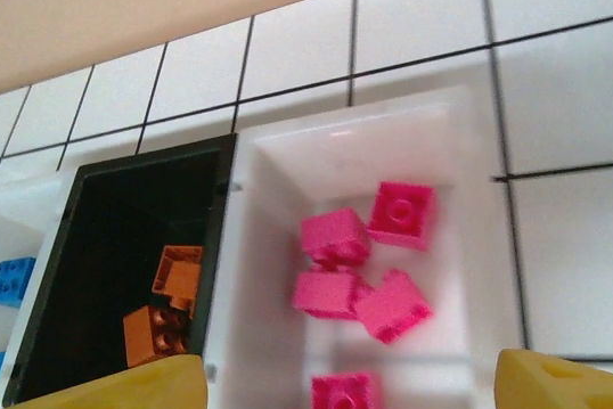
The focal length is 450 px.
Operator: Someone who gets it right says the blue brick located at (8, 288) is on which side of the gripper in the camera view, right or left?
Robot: left
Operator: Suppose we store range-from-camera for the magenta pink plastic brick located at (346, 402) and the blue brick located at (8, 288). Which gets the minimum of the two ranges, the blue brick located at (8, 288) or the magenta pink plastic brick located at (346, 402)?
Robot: the magenta pink plastic brick
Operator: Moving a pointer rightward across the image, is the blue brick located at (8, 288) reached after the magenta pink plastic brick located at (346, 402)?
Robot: no
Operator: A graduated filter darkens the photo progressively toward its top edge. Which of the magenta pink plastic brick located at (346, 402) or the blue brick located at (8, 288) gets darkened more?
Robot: the blue brick
